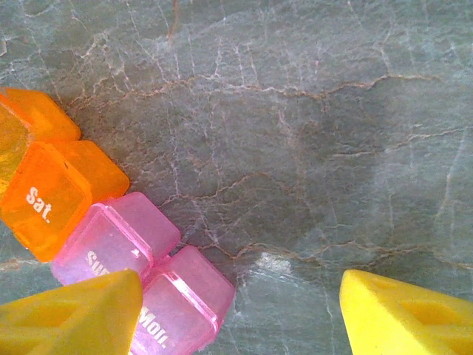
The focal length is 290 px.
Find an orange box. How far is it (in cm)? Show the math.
Position in the image: (61, 177)
Edges: (11, 229), (99, 148)
Size in the image = √((99 - 11)² + (229 - 148)²) = 120 px
Real size ≈ 4.3 cm
Distance = focal length · real size / size in the image = 290 · 4.3 / 120 = 10.4 cm
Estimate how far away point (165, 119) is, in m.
0.104
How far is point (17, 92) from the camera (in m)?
0.104
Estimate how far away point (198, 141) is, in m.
0.102
